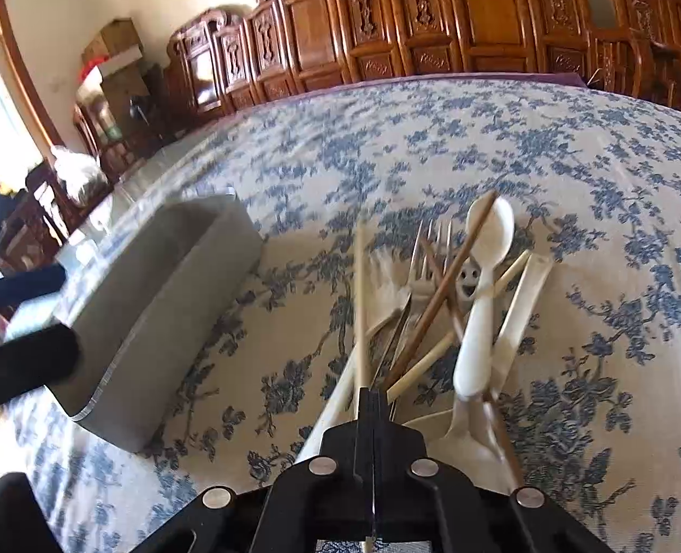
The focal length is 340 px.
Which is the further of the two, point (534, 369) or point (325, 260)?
point (325, 260)

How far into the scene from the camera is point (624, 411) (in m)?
0.105

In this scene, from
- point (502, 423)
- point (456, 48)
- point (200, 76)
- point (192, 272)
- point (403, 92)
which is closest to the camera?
point (502, 423)

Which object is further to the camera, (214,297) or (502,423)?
(214,297)

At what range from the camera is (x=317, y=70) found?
48.35 inches

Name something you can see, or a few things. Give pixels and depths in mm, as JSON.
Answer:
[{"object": "metal fork", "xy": [424, 285], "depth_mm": 189}, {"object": "pale chopstick", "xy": [359, 297], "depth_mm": 195}, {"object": "white spoon", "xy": [484, 297], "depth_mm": 159}, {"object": "tray", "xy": [172, 297], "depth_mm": 195}]

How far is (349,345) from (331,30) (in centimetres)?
138.9

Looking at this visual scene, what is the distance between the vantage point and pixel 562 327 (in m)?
0.148

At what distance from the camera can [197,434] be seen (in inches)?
6.76

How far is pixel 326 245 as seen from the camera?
0.835 ft

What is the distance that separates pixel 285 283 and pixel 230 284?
0.140 feet

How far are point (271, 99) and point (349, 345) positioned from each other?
1.537 m

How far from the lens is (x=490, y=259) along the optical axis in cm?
18.8

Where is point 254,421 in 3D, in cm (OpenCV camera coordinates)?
(-4.9, 7.7, 16.8)

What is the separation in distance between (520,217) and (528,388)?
13.4cm

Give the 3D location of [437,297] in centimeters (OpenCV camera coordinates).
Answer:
(5.1, 1.1, 17.3)

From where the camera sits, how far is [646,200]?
0.624 feet

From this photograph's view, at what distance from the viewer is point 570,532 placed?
4.2 cm
